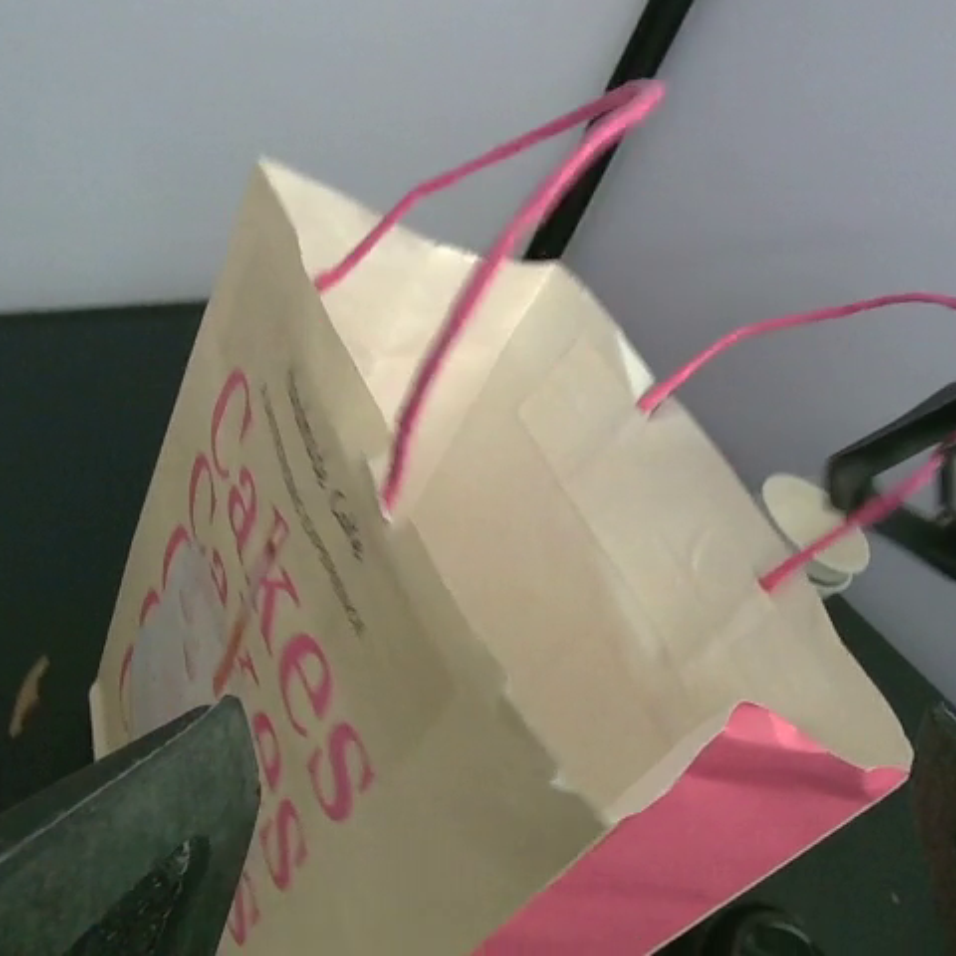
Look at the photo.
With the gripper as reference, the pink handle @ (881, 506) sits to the right.
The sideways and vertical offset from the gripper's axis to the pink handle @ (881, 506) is 8.2 cm to the right and 2.9 cm down.
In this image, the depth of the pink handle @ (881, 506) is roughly 21.8 cm.
